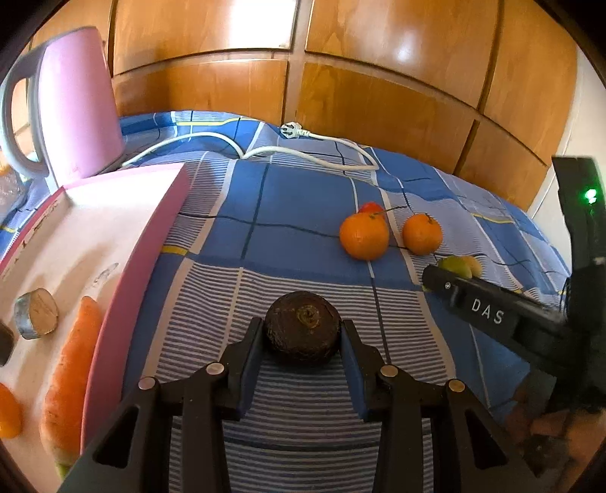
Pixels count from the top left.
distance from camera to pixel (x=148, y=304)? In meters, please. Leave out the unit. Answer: 0.12
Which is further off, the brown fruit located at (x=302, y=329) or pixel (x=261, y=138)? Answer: pixel (x=261, y=138)
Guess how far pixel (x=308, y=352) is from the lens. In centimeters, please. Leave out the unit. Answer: 10
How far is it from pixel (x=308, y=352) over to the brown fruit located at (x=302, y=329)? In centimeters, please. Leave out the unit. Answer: 1
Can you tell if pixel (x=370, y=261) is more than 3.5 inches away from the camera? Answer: yes
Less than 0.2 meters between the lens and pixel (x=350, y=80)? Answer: no
